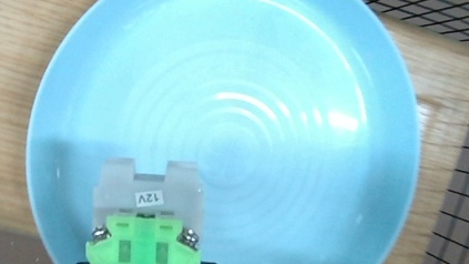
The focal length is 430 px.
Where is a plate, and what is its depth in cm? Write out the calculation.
Position in the image: (257, 91)
Opposite edges: (42, 82), (415, 181)
Apparent span = √((415 - 42)² + (181 - 82)²) = 386 px
Actual span ≈ 18.3 cm
Distance from the camera = focal length · actual span / apparent span = 430 · 18.3 / 386 = 20.4 cm
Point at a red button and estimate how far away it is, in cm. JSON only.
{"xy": [144, 257], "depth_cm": 13.9}
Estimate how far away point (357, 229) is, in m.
0.22
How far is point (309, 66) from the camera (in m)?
0.20
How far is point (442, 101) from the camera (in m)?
0.23
